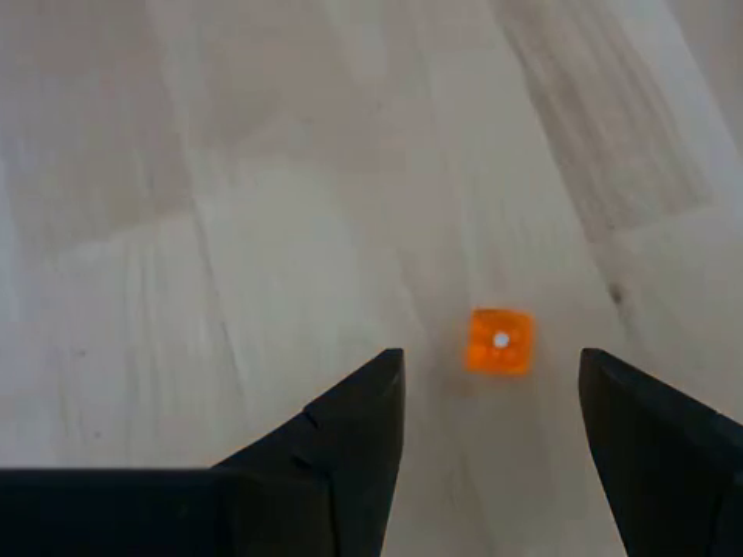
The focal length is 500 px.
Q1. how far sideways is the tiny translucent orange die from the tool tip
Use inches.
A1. 0.2 inches right

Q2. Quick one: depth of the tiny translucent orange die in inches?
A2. 5.3 inches

